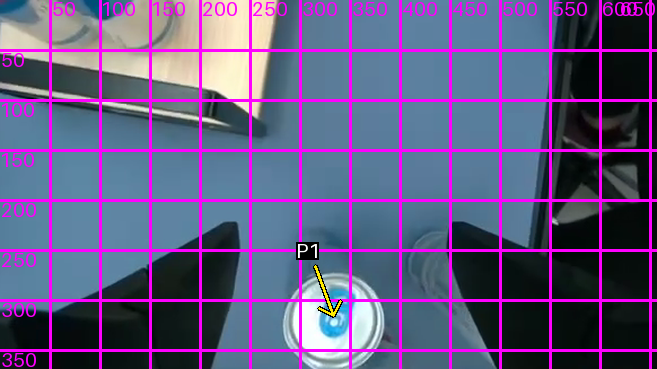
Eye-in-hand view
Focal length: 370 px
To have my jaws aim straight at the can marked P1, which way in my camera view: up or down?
down
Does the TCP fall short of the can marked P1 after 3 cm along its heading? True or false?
True.
